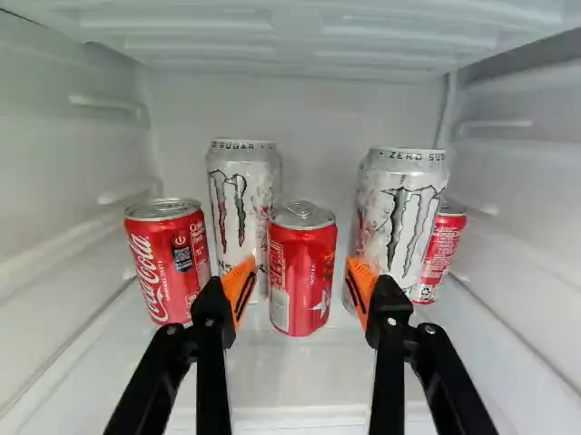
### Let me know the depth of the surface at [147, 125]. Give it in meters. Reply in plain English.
The surface at [147, 125] is at a depth of 0.255m.

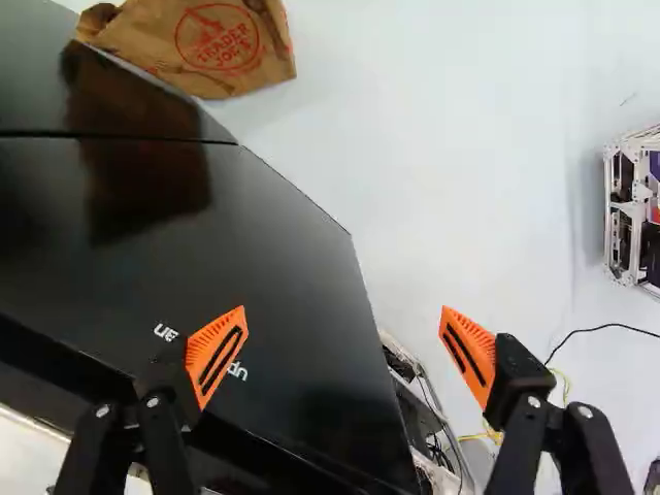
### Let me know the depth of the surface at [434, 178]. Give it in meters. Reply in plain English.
The surface at [434, 178] is at a depth of 0.876m.

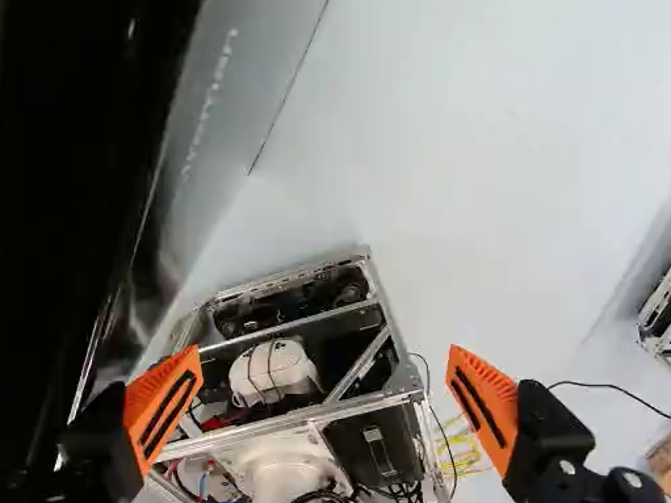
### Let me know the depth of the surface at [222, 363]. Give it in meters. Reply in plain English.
The surface at [222, 363] is at a depth of 0.694m.

